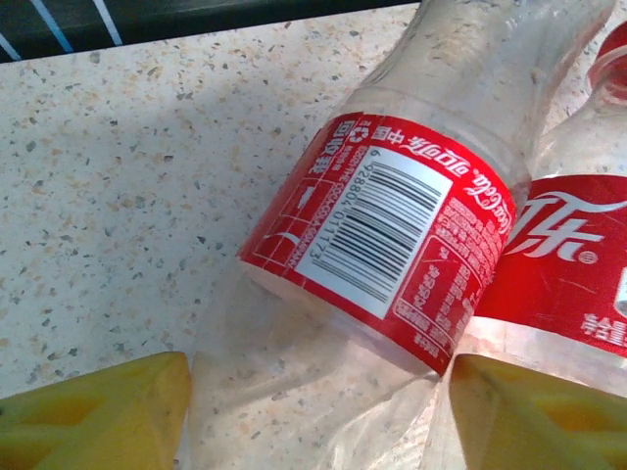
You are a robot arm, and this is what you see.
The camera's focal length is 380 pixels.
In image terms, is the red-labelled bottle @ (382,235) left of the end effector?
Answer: No.
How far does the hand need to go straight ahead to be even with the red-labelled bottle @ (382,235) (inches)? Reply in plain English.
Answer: 0.3 in more.
